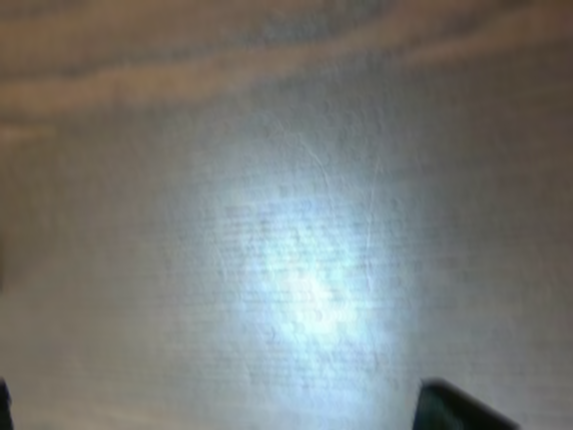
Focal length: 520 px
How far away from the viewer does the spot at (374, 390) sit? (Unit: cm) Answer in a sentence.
It's about 23.3 cm away.
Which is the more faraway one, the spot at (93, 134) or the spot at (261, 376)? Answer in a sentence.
The more distant is the spot at (261, 376).
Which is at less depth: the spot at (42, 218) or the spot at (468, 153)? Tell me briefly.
The spot at (468, 153), I think.
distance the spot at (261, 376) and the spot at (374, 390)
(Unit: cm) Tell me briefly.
Around 5.2 cm.
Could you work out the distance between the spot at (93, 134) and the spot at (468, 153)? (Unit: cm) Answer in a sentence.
My estimate is 14.4 cm.
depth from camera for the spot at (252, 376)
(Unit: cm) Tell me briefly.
Roughly 24.6 cm from the viewpoint.
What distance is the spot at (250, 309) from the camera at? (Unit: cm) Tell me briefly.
Estimated at 23.0 cm.
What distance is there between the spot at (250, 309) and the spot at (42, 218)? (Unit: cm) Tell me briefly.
Close to 10.9 cm.
